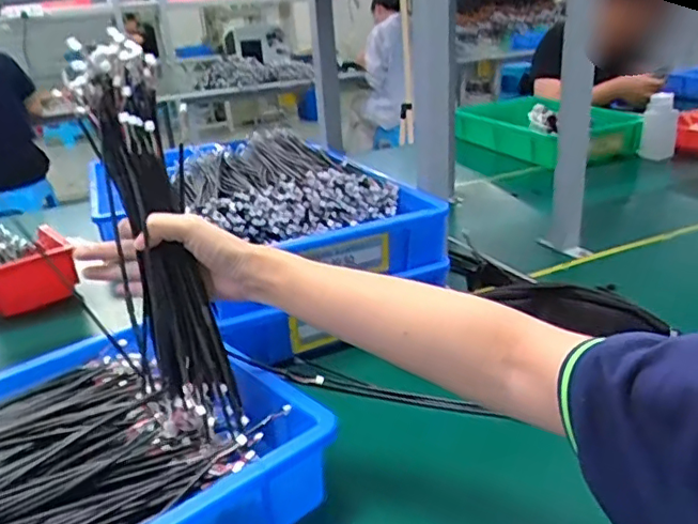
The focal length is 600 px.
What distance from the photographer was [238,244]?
0.457 metres

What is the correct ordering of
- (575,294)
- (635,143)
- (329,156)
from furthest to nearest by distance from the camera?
(635,143) → (329,156) → (575,294)

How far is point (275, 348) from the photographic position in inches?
25.71

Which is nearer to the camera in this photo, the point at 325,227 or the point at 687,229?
the point at 325,227

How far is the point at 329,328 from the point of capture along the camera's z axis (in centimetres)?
44.4

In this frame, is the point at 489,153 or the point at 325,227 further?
the point at 489,153

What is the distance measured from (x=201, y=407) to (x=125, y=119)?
216mm

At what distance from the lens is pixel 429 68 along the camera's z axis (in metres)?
0.746

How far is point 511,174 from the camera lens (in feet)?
4.973

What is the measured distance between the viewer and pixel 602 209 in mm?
1302

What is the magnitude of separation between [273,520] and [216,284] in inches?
6.99

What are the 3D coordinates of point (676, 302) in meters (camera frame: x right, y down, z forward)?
(0.547, 0.067, 1.006)

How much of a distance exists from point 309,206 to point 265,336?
17.0cm

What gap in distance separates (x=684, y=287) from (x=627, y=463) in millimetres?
857

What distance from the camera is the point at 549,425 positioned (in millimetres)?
357

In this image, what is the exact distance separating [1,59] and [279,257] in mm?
2152

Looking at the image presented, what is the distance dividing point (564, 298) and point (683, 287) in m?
0.537

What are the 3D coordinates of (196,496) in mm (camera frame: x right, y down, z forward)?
(-99, 152, 391)

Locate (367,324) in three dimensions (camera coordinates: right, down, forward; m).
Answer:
(0.013, 0.044, 0.427)

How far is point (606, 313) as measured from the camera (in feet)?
1.919

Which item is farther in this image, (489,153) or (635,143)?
(489,153)

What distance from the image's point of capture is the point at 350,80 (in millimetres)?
2865

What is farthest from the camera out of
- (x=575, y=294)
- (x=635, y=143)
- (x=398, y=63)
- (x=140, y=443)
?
(x=398, y=63)
